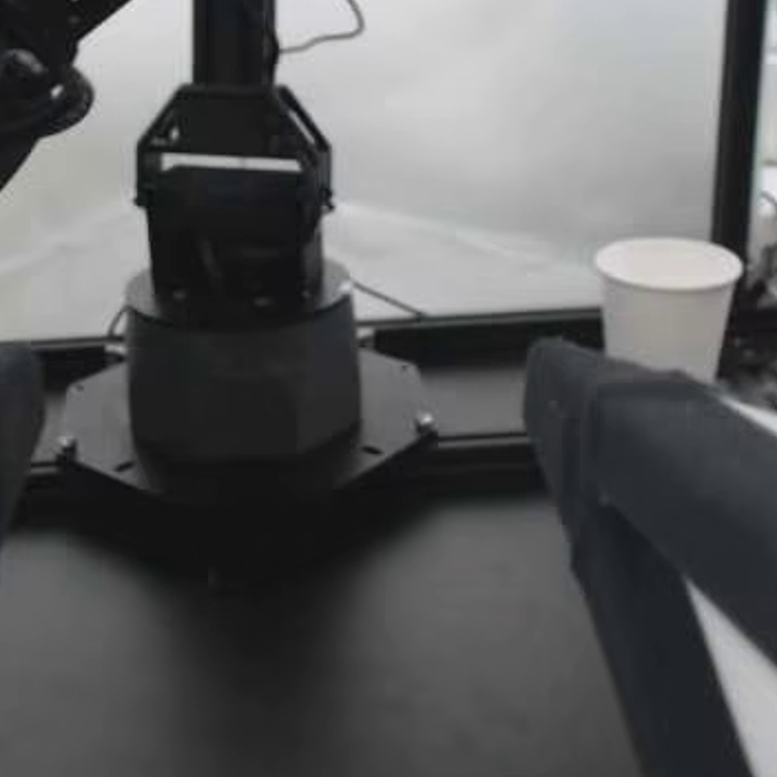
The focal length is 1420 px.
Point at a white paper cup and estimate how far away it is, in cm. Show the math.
Location: (662, 299)
Edges: (600, 285), (727, 316)
Apparent size = √((727 − 600)² + (316 − 285)²) = 131 px
True size ≈ 6.7 cm
Distance = focal length × true size ÷ apparent size = 1420 × 6.7 ÷ 131 = 72.6 cm
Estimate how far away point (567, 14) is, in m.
0.900
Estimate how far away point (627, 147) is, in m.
0.923
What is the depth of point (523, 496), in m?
0.680
